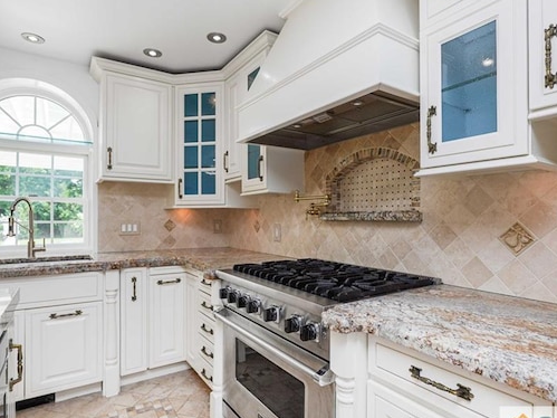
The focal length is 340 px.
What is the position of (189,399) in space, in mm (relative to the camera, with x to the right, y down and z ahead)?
(-600, 1282, 2284)

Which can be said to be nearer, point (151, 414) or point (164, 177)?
point (151, 414)

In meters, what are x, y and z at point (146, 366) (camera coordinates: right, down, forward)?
(-0.96, 1.15, 2.49)

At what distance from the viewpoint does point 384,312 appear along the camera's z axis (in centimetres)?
111

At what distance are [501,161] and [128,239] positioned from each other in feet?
9.59

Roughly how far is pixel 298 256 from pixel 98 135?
196cm

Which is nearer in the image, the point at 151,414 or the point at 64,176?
the point at 151,414

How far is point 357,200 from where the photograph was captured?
6.94 feet

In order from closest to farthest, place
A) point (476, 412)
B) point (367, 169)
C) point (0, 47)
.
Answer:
point (476, 412) < point (367, 169) < point (0, 47)

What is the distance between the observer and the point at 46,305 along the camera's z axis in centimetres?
218

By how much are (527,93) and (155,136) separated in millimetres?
2645

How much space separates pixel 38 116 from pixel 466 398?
3.52 meters

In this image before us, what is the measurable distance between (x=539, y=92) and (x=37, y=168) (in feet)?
11.2

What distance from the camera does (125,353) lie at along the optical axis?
242 cm

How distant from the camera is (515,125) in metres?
1.07

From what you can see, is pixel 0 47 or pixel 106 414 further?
pixel 0 47

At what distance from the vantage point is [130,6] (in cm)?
211

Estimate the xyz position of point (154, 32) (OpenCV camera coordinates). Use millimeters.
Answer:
(-871, -1236, 2414)

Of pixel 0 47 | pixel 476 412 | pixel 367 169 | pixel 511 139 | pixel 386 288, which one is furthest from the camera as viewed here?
pixel 0 47

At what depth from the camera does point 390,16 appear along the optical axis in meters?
1.37

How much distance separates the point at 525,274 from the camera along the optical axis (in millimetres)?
1313

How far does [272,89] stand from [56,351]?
2.14 meters

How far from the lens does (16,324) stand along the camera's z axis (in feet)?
6.90
